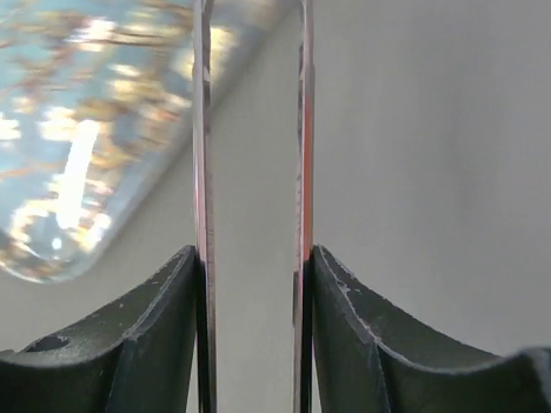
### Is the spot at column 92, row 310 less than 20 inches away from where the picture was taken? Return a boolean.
true

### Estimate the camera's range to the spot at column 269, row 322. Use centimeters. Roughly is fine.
about 29 centimeters

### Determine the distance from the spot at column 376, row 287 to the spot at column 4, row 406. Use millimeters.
about 260 millimeters

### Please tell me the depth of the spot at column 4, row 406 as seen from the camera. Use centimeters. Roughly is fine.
about 4 centimeters

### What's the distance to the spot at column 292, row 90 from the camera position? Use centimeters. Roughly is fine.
about 29 centimeters

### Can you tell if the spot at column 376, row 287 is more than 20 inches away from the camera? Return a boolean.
false

